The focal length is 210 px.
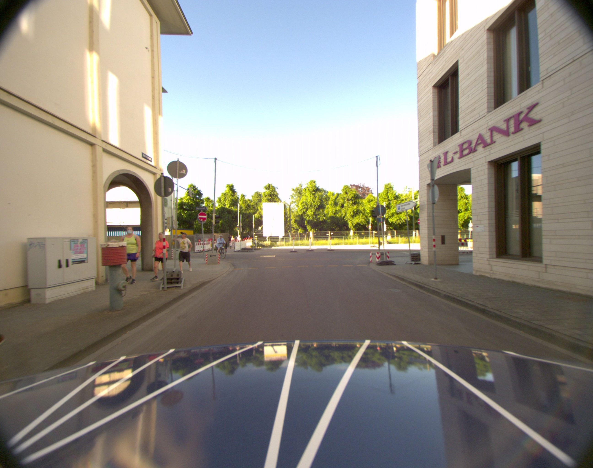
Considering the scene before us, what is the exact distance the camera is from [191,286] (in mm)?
6692

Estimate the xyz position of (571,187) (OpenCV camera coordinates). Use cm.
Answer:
(594, -105, 452)

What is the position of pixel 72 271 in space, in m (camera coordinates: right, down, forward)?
(-5.38, 0.85, 4.99)

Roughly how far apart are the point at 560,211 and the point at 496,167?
7.43ft

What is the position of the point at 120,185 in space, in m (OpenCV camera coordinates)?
(-7.48, -2.15, 8.77)

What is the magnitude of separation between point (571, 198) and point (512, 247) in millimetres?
2199

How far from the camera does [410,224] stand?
43967mm

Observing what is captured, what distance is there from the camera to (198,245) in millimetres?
21727

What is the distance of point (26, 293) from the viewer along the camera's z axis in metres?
4.33

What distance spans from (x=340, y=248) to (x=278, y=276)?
20.1 meters

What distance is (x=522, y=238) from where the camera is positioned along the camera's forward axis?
570 cm

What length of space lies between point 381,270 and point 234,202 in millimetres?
28967

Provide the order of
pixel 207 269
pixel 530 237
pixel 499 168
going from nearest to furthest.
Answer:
1. pixel 530 237
2. pixel 499 168
3. pixel 207 269

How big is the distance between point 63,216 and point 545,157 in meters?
12.0

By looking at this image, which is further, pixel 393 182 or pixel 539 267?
pixel 393 182

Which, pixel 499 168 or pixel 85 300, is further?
pixel 499 168

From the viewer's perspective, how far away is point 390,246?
28.7m

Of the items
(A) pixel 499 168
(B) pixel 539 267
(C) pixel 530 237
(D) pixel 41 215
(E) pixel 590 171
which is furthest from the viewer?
(A) pixel 499 168

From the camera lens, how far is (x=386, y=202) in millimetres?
35311

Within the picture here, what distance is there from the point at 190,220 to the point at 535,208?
1499 inches

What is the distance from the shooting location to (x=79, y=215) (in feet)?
18.6

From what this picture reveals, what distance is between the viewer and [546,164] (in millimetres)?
4946
